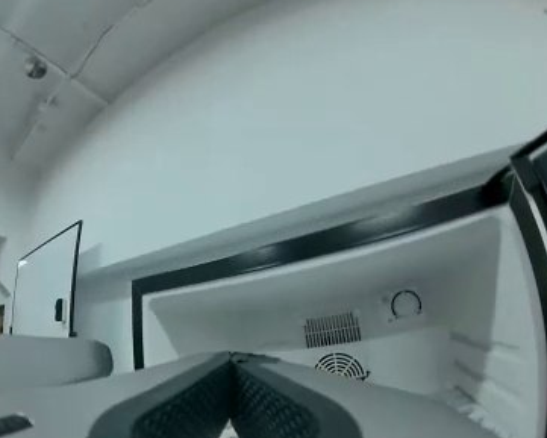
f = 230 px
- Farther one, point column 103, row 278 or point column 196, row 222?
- Point column 103, row 278.
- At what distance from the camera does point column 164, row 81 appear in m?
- ~1.383 meters.
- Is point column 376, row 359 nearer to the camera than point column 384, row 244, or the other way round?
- Point column 384, row 244.
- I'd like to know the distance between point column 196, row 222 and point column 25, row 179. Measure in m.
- ~2.880 meters.
